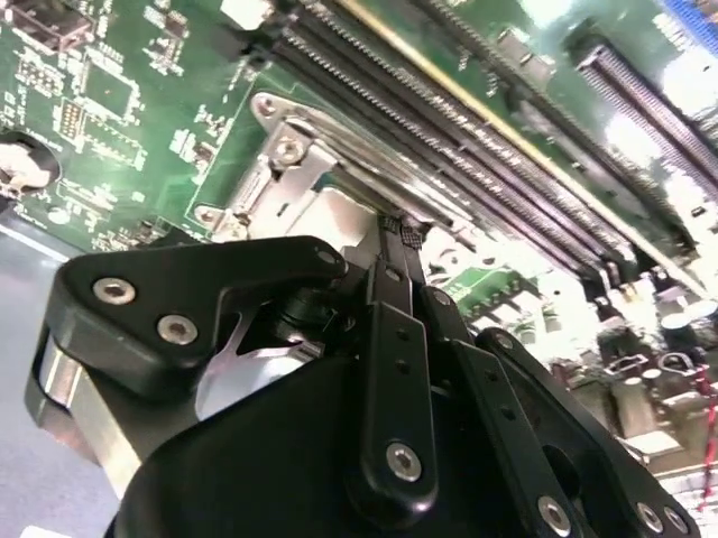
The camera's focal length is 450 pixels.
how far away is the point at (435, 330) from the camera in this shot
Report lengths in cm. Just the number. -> 11.2
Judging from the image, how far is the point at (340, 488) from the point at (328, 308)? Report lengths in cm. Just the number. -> 5.2
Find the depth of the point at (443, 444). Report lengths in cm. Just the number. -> 8.1
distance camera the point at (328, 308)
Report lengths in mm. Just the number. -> 112
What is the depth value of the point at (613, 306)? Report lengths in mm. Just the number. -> 150
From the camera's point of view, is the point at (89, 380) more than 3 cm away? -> Yes.
